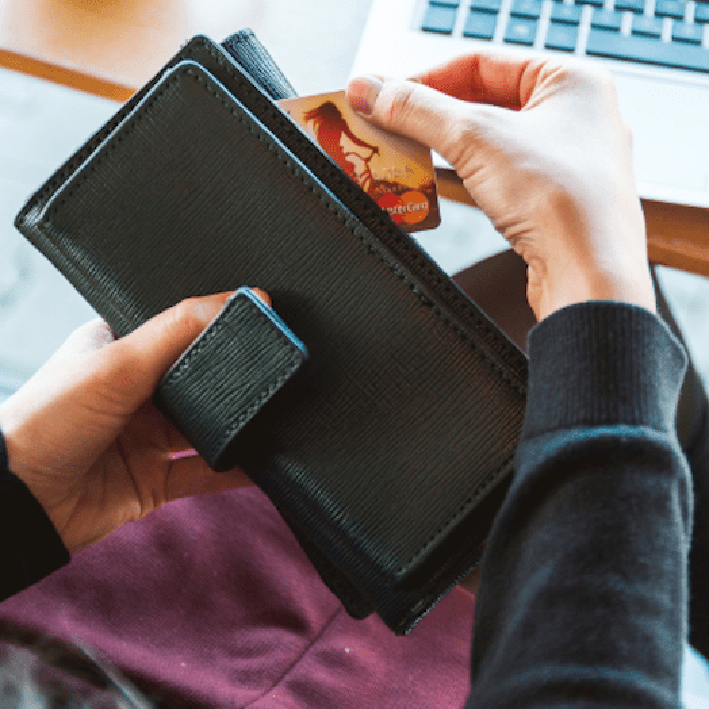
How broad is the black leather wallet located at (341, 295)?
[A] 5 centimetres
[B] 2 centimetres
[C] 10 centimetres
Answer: C
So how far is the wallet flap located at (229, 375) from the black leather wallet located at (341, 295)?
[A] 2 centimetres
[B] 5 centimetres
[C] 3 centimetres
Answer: B
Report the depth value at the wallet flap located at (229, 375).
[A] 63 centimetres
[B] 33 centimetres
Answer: B
